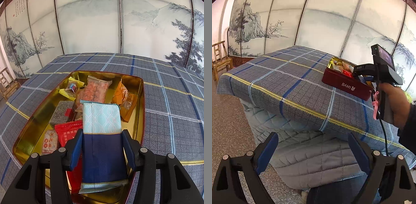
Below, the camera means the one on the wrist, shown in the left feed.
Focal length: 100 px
Compute the depth of pixel (29, 66) in camera coordinates. Tell me briefly.
Answer: It's roughly 1035 millimetres from the lens.
Estimate the camera's range to the blue packet near (102, 141). Tell me briefly.
Answer: It's 106 millimetres away.
Check: the worktop near (180, 109) nearer than 400 millimetres to camera?
Answer: yes
I'd like the distance from the camera to pixel (88, 79). Tell me briefly.
Answer: Approximately 216 millimetres.
At what distance from the camera does pixel (112, 50) appear? Tell me briefly.
Answer: I'd estimate 624 millimetres.
Where along the depth axis is pixel (167, 68), counting from the camera? Tell me briefly.
Answer: Roughly 351 millimetres.
Camera-to-pixel (56, 136) range? Tell me briefly.
Answer: I'd say 136 millimetres.
